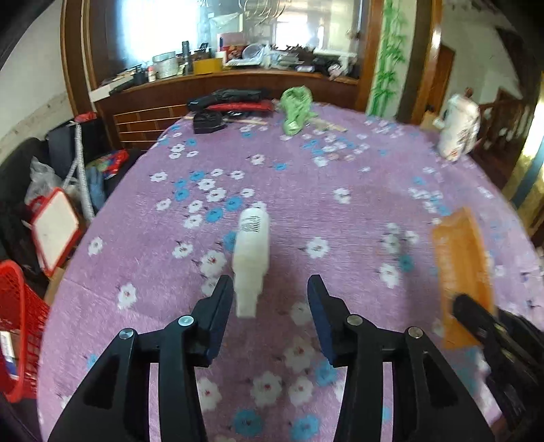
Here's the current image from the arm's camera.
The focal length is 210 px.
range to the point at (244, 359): 13.2 centimeters
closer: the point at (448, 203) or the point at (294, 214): The point at (294, 214)
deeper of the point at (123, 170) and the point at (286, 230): The point at (123, 170)
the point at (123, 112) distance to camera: 68.1 centimeters
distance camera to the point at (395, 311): 15.6 centimeters
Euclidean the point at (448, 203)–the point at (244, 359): 38.4 centimeters
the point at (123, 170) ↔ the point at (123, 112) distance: 30.5 centimeters
